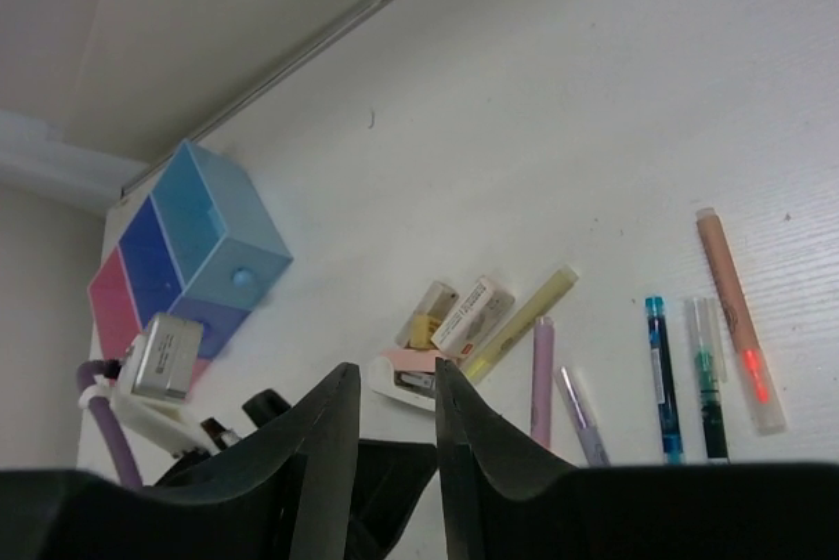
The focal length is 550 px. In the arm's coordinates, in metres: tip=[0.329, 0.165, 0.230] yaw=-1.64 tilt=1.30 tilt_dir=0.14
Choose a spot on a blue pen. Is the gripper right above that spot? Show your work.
Blue pen: pixel (672, 444)
Spot straight below the gripper: (636, 435)
Error right in the image ≈ 0.020 m
Error up in the image ≈ -0.007 m
Image right, in the arm's axes = (cos(yaw), sin(yaw)) = (cos(-1.64), sin(-1.64)) = (-0.069, -0.998)
Image up, in the arm's axes = (-sin(yaw), cos(yaw)) = (0.998, -0.069)
Move = error right · image right + error up · image up = 0.020 · (-0.069, -0.998) + (-0.007) · (0.998, -0.069) = (-0.008, -0.019) m
Target = tip + move = (0.329, 0.165) + (-0.008, -0.019) = (0.321, 0.146) m
Length of the move = √((-0.008)² + (-0.019)²) = 0.021 m
Lined up (within 0.02 m)? 0.021 ≥ 0.02, so no
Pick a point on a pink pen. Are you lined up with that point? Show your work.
Pink pen: pixel (543, 332)
Spot straight below the gripper: (636, 435)
Error right in the image ≈ -0.044 m
Error up in the image ≈ 0.066 m
Image right, in the arm's axes = (cos(yaw), sin(yaw)) = (cos(-1.64), sin(-1.64)) = (-0.069, -0.998)
Image up, in the arm's axes = (-sin(yaw), cos(yaw)) = (0.998, -0.069)
Move = error right · image right + error up · image up = -0.044 · (-0.069, -0.998) + 0.066 · (0.998, -0.069) = (0.069, 0.039) m
Target = tip + move = (0.329, 0.165) + (0.069, 0.039) = (0.398, 0.204) m
Length of the move = √(0.069² + 0.039²) = 0.079 m
Lined up (within 0.02 m)? 0.079 ≥ 0.02, so no
